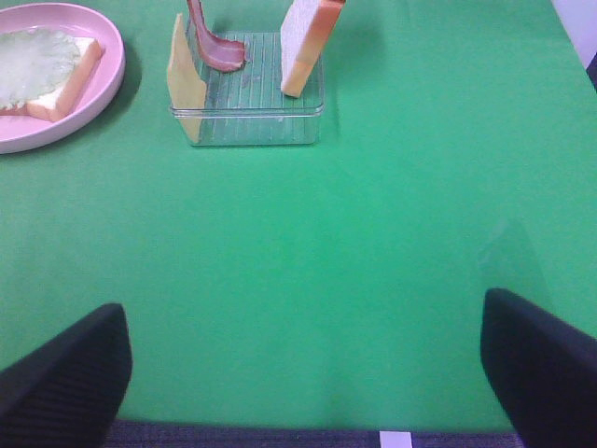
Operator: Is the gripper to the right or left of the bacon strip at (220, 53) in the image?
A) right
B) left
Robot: A
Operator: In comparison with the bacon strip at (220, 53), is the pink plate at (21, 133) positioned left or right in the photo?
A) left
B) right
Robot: A
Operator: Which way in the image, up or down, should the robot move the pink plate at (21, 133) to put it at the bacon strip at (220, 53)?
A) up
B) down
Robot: A
